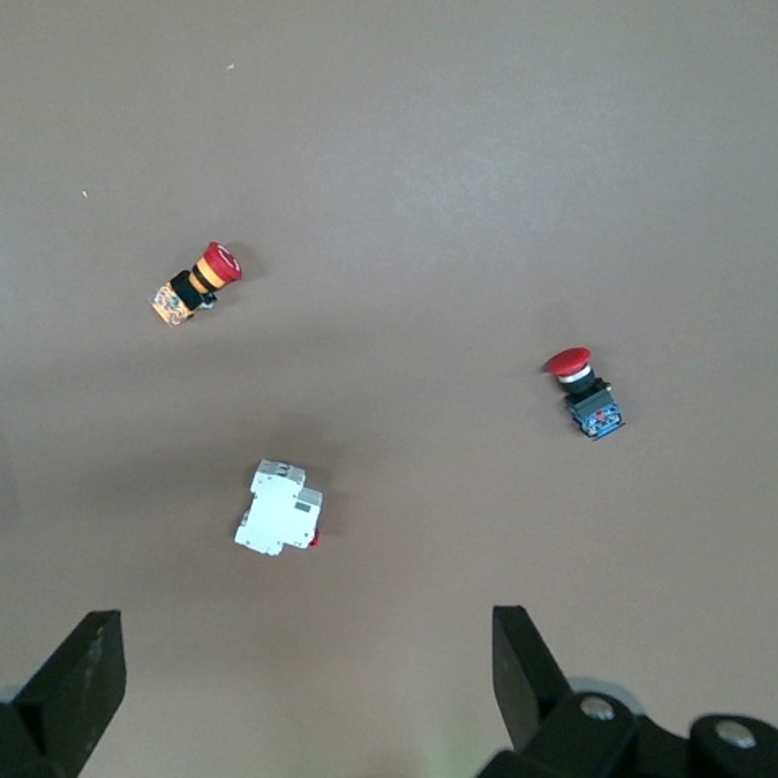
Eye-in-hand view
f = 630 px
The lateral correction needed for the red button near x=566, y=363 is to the right.
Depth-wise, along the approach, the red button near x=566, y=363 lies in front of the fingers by 38.5 centimeters.
